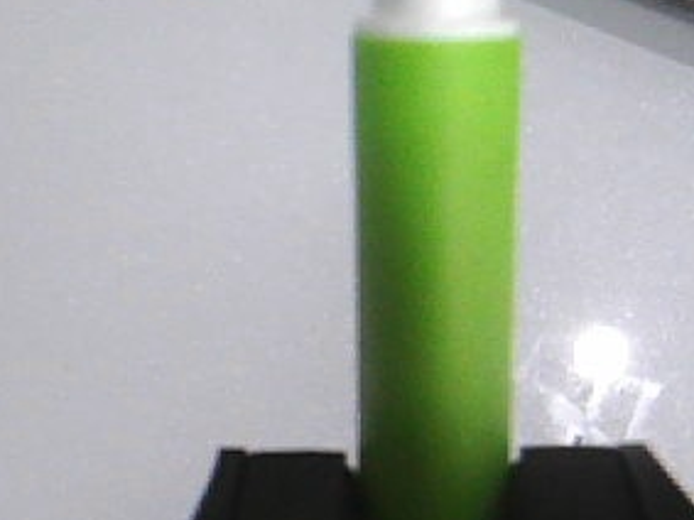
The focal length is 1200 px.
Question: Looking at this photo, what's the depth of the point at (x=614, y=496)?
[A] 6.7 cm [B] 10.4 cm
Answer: [B] 10.4 cm

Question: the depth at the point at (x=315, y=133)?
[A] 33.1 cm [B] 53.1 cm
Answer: [A] 33.1 cm

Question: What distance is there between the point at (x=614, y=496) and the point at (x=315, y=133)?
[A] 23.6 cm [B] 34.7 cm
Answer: [A] 23.6 cm

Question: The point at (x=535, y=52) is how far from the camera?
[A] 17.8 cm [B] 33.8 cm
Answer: [B] 33.8 cm

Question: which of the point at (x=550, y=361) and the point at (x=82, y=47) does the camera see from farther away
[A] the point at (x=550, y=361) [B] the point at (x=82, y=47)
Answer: [B] the point at (x=82, y=47)

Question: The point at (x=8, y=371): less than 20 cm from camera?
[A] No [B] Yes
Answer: [A] No

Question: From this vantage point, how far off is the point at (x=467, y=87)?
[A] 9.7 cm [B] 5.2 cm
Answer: [A] 9.7 cm

